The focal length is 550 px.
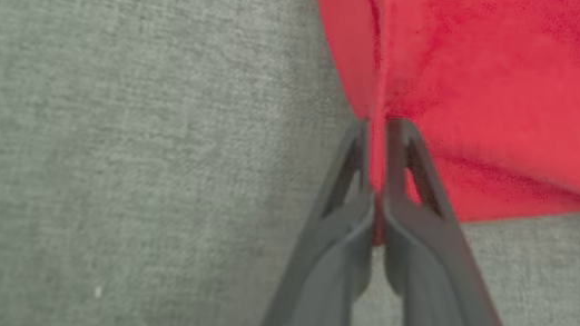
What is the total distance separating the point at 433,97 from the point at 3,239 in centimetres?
8.1

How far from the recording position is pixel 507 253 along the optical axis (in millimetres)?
118

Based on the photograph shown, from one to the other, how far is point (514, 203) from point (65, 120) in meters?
0.092

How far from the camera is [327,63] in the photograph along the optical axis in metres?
0.117

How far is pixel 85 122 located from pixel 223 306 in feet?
0.132

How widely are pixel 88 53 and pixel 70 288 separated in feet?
0.135

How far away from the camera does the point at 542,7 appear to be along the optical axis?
0.116 meters

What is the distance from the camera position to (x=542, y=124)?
0.115 m

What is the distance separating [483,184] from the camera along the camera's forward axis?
0.383 feet

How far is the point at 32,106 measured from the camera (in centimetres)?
10.0

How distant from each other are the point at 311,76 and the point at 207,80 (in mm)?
21

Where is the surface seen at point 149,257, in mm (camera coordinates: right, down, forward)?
(-23, 15, 99)

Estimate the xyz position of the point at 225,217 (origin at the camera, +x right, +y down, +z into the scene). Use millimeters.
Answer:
(-11, 10, 104)

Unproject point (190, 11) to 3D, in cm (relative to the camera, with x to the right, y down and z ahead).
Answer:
(-2.0, -3.1, 11.2)

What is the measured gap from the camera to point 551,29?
0.118 meters

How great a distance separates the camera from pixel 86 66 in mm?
104

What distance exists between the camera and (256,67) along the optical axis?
112mm
